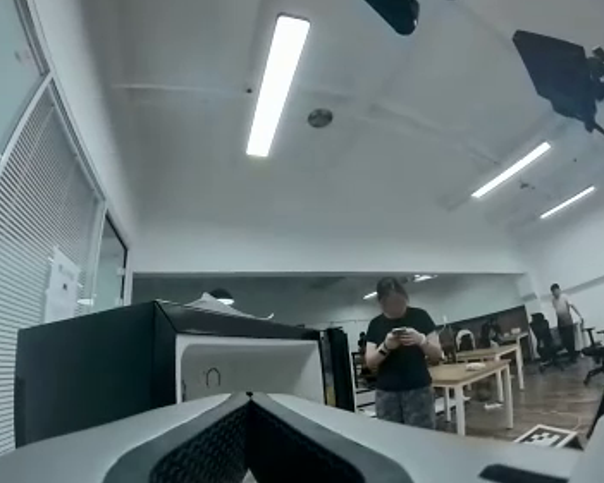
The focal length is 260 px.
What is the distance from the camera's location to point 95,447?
45 millimetres

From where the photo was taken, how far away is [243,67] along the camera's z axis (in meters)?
2.201

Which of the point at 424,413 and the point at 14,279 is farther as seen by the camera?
the point at 424,413

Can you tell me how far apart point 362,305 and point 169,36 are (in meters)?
4.802

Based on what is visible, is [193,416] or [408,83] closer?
[193,416]

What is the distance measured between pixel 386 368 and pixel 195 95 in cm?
279.7

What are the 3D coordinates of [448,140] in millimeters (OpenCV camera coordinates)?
(2116, -1455, 3569)

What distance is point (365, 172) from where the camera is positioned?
3.923 meters

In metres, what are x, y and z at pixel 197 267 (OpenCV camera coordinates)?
(-1.169, 0.282, 2.746)

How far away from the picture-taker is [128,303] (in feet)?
7.233

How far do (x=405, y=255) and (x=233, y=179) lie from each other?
108.49 inches

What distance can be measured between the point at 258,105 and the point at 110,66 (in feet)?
4.087

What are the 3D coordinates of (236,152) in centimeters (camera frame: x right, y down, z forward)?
(-76.0, -110.0, 303.6)

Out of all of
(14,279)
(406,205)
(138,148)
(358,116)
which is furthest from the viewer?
(406,205)

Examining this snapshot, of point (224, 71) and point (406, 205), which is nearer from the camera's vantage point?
point (224, 71)

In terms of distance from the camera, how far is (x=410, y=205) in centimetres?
447.8

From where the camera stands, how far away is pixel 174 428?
2.50 inches

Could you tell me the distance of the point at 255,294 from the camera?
4.218 meters

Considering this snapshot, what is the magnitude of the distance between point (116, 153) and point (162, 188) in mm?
1106

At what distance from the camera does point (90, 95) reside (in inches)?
49.42

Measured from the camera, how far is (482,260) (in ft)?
15.867

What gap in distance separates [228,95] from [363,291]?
3987mm

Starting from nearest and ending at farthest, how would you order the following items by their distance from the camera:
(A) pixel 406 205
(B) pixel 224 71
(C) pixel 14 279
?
(C) pixel 14 279 → (B) pixel 224 71 → (A) pixel 406 205
